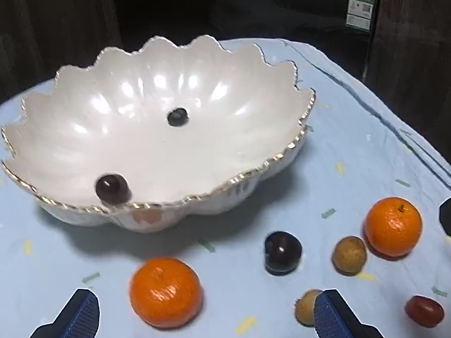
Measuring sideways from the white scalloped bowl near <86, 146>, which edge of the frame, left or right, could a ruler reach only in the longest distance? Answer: right
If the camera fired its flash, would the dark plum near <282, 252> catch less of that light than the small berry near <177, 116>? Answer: no
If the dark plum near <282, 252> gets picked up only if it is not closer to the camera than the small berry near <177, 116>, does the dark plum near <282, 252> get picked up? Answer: no
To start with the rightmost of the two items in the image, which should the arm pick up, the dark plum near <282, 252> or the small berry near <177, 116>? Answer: the dark plum
